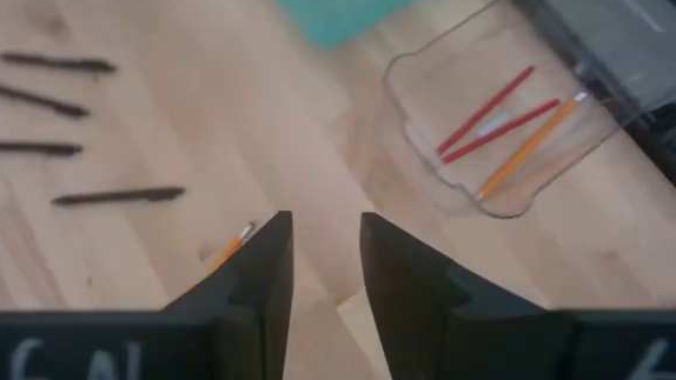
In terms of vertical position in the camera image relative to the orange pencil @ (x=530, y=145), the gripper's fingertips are further down.
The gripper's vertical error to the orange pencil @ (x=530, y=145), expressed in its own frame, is 67 millimeters down.
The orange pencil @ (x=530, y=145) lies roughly 399 millimeters from the fingertips.
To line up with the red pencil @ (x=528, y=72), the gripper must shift right.
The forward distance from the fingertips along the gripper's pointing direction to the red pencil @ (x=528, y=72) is 353 millimeters.
